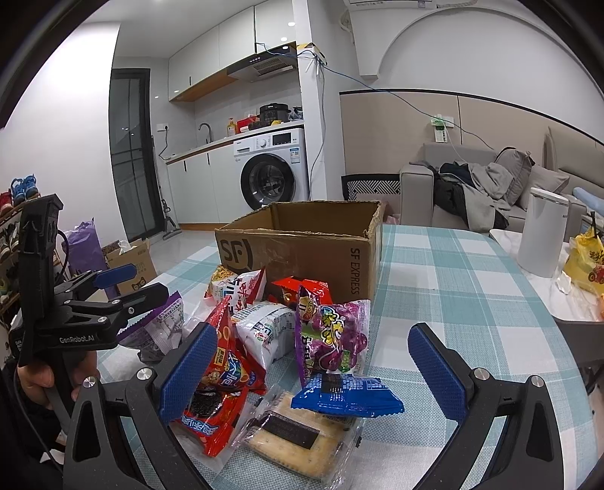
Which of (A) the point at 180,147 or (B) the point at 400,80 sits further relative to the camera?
(A) the point at 180,147

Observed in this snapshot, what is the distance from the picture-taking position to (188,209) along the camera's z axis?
97.57 inches

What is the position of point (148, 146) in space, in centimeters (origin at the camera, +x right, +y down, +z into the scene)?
(-201.0, -140.8, 202.9)

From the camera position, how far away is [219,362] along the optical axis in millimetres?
152

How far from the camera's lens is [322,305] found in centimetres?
21.3

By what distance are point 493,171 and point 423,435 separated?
1.760 m

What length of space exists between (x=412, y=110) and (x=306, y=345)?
2.211 m

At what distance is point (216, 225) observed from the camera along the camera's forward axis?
94.00 inches

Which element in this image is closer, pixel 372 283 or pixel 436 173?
pixel 372 283

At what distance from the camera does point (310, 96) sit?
1.356 metres

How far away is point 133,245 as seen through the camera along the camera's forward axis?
127.6 cm

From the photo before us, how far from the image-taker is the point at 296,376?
20.3cm

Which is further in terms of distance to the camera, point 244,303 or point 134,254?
point 134,254

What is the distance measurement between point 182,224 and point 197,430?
3066mm

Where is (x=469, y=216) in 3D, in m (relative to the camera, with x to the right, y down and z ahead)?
(0.890, -0.256, 1.086)

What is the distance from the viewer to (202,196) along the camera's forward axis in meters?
2.291

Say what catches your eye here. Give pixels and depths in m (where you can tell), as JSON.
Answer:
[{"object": "cracker pack", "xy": [302, 441], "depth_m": 0.128}, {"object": "open brown SF cardboard box", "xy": [302, 248], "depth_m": 0.245}, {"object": "red bag", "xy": [219, 381], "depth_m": 0.150}, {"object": "white canister", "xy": [542, 230]}, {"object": "blue packet", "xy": [345, 395], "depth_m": 0.129}]

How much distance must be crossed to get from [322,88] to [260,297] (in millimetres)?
1748
